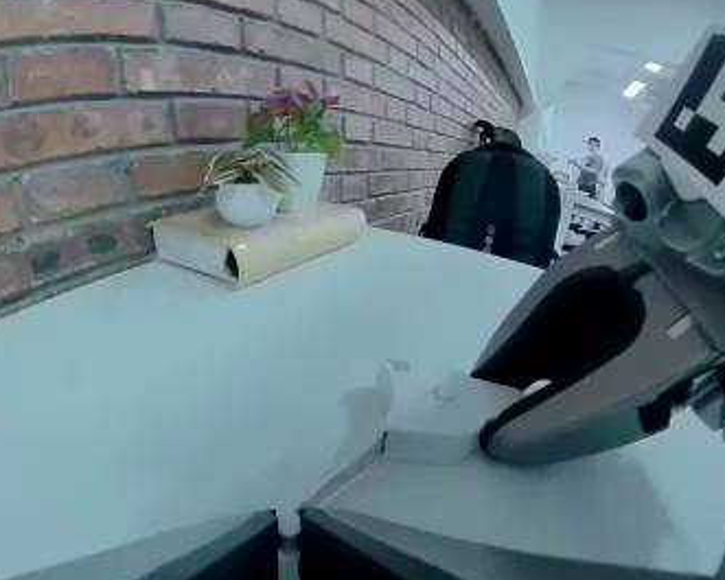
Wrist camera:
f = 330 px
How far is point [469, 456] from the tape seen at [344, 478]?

~6 cm

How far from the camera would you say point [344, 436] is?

~15 cm

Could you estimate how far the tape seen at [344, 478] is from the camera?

~13 cm

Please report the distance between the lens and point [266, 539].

~8 cm

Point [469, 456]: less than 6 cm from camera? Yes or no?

No

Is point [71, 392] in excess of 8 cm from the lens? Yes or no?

Yes

